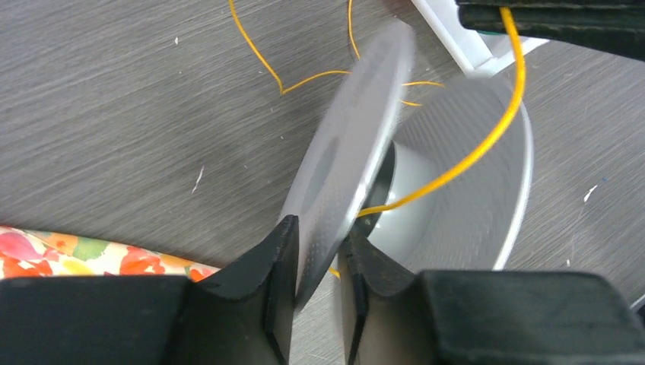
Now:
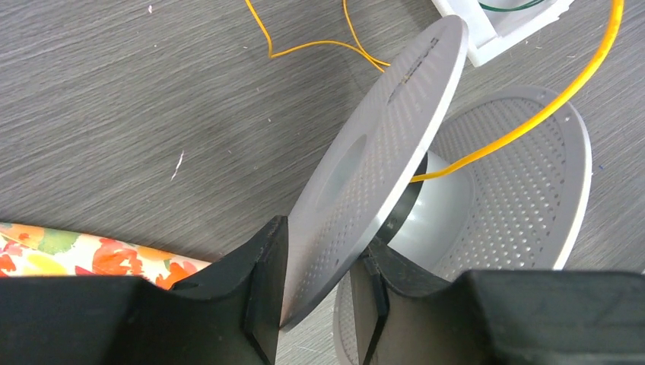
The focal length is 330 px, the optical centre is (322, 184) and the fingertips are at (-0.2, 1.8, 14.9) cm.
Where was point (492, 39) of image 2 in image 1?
[489, 59]
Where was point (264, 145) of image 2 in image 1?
[277, 161]
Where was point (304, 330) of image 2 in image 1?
[315, 338]
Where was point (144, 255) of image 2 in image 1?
[167, 262]
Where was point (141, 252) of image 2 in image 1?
[163, 259]
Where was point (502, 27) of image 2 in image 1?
[497, 50]
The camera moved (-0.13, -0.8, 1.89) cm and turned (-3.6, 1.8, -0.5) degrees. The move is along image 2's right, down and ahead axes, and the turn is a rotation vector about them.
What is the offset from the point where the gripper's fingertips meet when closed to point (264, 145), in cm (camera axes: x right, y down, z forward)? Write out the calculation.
In image 1: (277, 161)
Lens distortion: small
With the camera's turn undone = (277, 161) rotated by (3.6, -1.8, 0.5) degrees = (266, 139)
Shift in y = 139 - 145 = -6 px, too small to triangulate
Depth by eye ≈ 28.3 cm
Right of the camera = (x - centre x) × depth / focal length = (264 - 322) × 28.3 / 330 = -5.0 cm
Down from the camera = (y - centre y) × depth / focal length = (145 - 184) × 28.3 / 330 = -3.3 cm
Offset = (right, down, depth) - fingertips = (-5.0, -3.3, 28.3) - (-0.2, 1.8, 14.9) = (-4.8, -5.1, 13.4) cm
Would the fingertips close on that exact spot? no
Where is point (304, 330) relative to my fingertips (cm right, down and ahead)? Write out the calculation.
In image 1: (315, 338)
Lens distortion: small
With the camera's turn undone = (315, 338) rotated by (3.6, -1.8, 0.5) degrees = (304, 313)
Shift in y = 313 - 330 = -17 px
Pixels from centre = 313 - 184 = 129 px
Depth = (focal length × move down - pixels from centre × move ahead) / shift = (330 × (-0.8) - 129 × 1.89) / (-17) = (-264 - 243.81) / (-17) = -507.81 / (-17) = 29.9 cm
Right of the camera = (x - centre x) × depth / focal length = (304 - 322) × 29.9 / 330 = -1.6 cm
Down from the camera = (y - centre y) × depth / focal length = (330 - 184) × 29.9 / 330 = 13.2 cm
Offset = (right, down, depth) - fingertips = (-1.6, 13.2, 29.9) - (-0.2, 1.8, 14.9) = (-1.4, 11.4, 15.0) cm
Would the fingertips close on that exact spot? no
